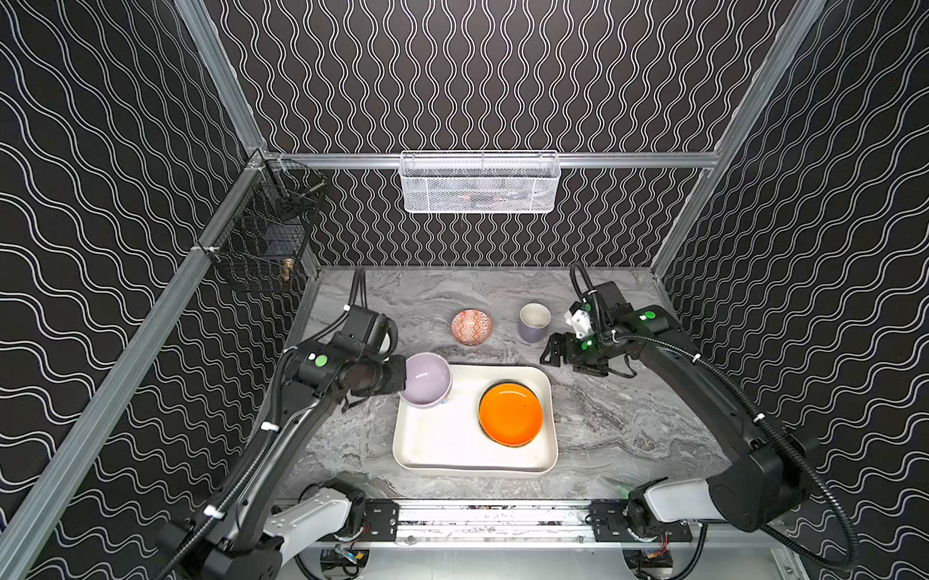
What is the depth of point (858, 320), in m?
0.600
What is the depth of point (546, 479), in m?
0.817
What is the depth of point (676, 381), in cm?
50.8
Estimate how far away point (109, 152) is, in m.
0.544
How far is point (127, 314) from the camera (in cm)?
57.5
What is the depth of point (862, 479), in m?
0.594
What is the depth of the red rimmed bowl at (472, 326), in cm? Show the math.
Real size ≈ 12.6 cm
Edge pixels: (456, 311), (487, 342)
Size in the image = √((487 − 456)² + (342 − 311)²) = 44 px
Focal length ≈ 360 px
Depth = focal length × real size ÷ size in the image = 360 × 12.6 ÷ 44 = 103.1 cm
